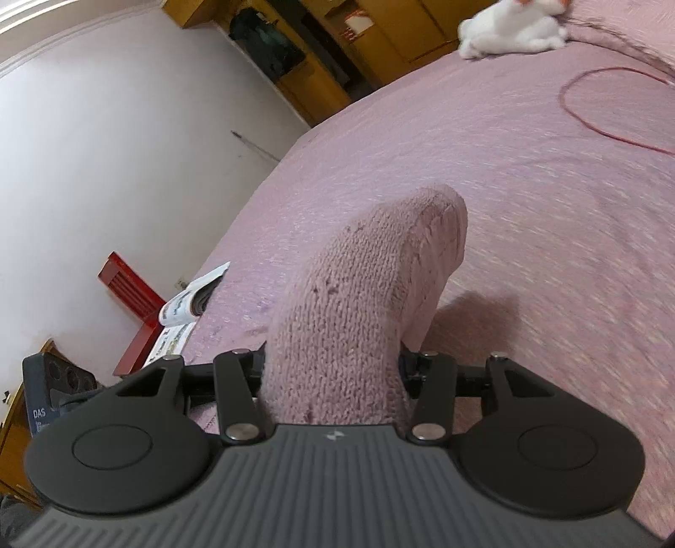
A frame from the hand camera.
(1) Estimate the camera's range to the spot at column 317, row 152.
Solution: around 115.7cm
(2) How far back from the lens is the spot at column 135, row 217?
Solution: around 181.3cm
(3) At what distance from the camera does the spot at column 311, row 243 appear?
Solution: around 63.8cm
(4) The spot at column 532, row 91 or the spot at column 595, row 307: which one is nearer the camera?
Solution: the spot at column 595, row 307
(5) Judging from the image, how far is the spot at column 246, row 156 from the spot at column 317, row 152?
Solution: around 175.9cm
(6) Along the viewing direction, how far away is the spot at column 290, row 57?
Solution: around 250.6cm
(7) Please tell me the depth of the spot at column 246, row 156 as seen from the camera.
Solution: around 264.6cm
